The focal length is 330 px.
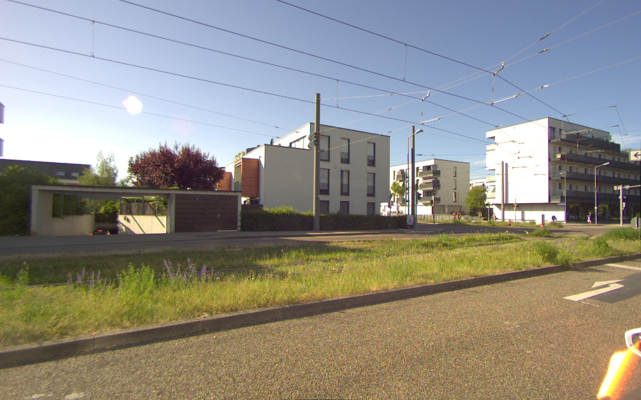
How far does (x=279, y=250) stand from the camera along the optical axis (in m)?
11.4

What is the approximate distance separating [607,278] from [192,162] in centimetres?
2655

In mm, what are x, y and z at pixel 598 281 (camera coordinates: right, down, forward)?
(5611, 1550, 6705)

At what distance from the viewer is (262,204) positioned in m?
26.7

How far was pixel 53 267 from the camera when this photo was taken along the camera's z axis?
7844mm

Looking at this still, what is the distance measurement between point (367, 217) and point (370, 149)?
28.4 feet

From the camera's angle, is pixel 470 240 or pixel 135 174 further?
pixel 135 174

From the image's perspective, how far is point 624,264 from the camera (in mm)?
8717

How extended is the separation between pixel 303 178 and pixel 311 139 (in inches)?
197

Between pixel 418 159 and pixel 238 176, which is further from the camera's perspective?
pixel 418 159

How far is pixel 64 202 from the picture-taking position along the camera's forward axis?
23913mm

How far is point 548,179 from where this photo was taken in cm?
5320

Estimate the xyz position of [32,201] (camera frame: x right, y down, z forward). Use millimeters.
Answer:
(-15014, -37, 16978)

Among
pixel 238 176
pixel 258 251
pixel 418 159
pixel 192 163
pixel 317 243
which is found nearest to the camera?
pixel 258 251

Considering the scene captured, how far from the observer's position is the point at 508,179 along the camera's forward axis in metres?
58.1

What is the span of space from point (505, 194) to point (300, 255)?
5892cm

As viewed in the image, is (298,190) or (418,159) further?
(418,159)

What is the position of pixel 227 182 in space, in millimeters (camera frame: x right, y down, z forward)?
(-10838, -2124, 37177)

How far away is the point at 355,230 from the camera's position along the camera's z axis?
23233 mm

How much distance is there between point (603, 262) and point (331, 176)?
22.8 metres

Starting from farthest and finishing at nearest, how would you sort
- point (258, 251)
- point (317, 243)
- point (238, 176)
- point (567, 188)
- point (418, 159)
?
point (418, 159)
point (567, 188)
point (238, 176)
point (317, 243)
point (258, 251)

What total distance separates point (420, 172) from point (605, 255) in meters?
69.3

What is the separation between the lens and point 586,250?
994 centimetres
